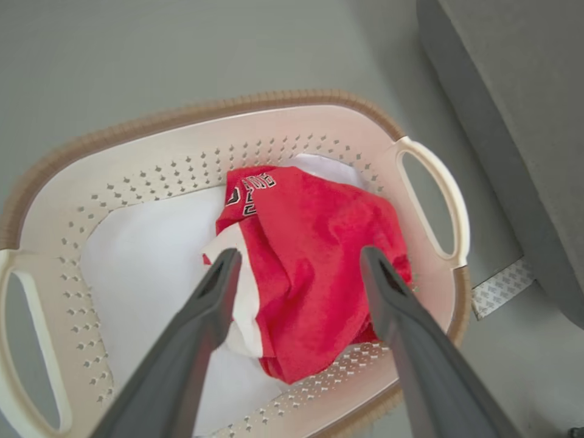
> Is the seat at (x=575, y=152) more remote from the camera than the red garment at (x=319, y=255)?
Yes.
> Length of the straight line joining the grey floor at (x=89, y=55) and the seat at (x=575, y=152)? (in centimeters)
I'd say 55.6 centimeters.
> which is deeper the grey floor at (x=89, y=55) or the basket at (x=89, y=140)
The grey floor is deeper.
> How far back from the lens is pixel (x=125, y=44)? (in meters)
0.380 meters or so.
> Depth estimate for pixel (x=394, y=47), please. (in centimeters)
48.3 centimeters.
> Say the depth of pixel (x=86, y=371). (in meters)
About 0.186 meters from the camera.
